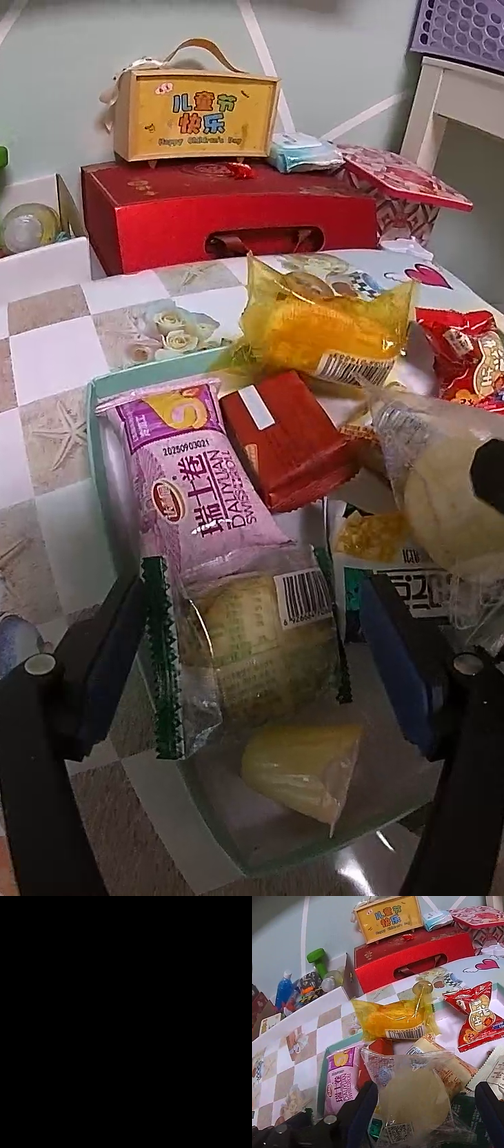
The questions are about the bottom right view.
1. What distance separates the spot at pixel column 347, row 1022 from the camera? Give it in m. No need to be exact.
about 0.35 m
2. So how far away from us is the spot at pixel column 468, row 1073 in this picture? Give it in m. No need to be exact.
about 0.15 m
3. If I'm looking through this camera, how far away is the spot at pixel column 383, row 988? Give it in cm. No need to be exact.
about 39 cm
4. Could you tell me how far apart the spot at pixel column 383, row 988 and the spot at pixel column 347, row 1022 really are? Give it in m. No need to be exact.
about 0.11 m
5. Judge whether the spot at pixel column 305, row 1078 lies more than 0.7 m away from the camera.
no
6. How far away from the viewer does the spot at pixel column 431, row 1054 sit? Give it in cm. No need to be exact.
about 18 cm
